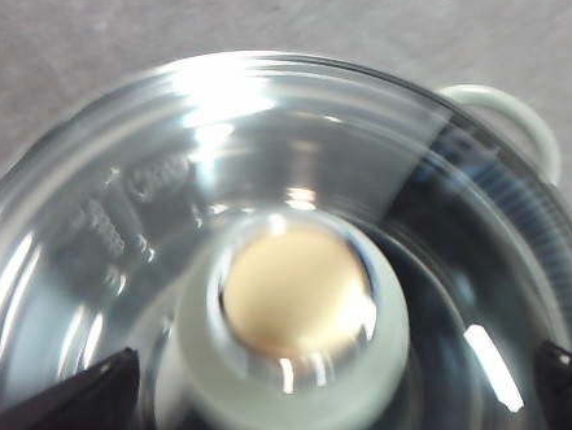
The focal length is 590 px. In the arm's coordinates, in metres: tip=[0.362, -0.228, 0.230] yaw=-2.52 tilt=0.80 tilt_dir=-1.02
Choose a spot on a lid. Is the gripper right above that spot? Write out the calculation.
Lid: at (265, 309)
Going straight down, the gripper lands at: (326, 400)
Gap right in the image ≈ -0.018 m
Gap up in the image ≈ 0.020 m
Image right, in the arm's axes = (cos(yaw), sin(yaw)) = (cos(-2.52), sin(-2.52)) = (-0.813, -0.582)
Image up, in the arm's axes = (-sin(yaw), cos(yaw)) = (0.582, -0.813)
Move = gap right · image right + gap up · image up = -0.018 · (-0.813, -0.582) + 0.020 · (0.582, -0.813) = (0.026, -0.006) m
Target = tip + move = (0.362, -0.228) + (0.026, -0.006) = (0.388, -0.234) m
Distance to move = √(0.026² + (-0.006)²) = 0.027 m
Lined up (within 0.02 m)? 0.027 ≥ 0.02, so no
